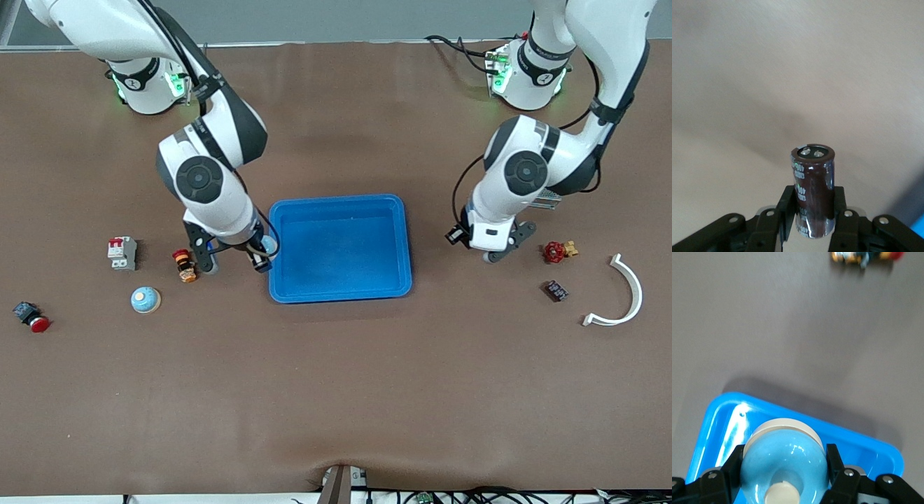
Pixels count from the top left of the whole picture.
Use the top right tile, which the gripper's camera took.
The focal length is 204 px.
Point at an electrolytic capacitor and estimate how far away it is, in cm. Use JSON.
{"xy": [813, 184], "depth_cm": 12.7}
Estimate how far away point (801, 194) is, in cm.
13.3
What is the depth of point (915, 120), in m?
0.204
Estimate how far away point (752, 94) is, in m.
0.204
